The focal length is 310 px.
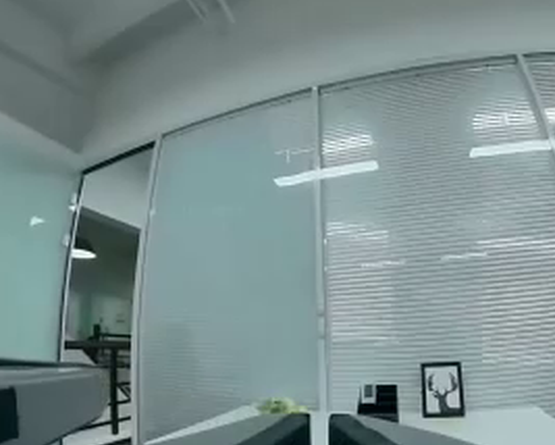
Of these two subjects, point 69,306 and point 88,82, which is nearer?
point 69,306

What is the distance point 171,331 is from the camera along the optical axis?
163.8cm

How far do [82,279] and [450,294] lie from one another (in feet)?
8.78

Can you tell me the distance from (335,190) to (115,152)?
1.88m

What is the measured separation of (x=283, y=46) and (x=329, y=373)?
1973 millimetres

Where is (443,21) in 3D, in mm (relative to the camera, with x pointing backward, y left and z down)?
(-1552, -922, -1204)

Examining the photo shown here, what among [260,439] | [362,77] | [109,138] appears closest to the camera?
[260,439]

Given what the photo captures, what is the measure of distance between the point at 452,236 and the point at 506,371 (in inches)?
23.45

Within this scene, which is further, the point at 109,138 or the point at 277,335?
the point at 109,138

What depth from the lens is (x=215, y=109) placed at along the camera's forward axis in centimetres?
203.0

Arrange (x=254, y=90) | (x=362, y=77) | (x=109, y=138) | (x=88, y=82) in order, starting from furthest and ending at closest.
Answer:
(x=88, y=82) → (x=109, y=138) → (x=254, y=90) → (x=362, y=77)

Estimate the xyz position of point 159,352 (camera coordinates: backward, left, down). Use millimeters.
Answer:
(-1633, 681, 710)

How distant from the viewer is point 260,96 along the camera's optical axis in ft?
6.19

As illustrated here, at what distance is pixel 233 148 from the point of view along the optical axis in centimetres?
186.6

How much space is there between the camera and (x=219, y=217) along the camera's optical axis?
5.701 ft

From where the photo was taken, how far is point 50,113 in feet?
8.48

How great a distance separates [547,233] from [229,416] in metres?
1.52

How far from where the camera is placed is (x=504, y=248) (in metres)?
1.08

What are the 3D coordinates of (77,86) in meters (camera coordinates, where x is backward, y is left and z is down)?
(-2.833, 1.977, -1.376)

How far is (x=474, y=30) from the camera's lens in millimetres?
1452

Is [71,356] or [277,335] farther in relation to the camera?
[71,356]

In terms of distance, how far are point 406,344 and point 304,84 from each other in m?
1.50

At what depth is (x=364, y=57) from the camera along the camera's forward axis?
1686 mm
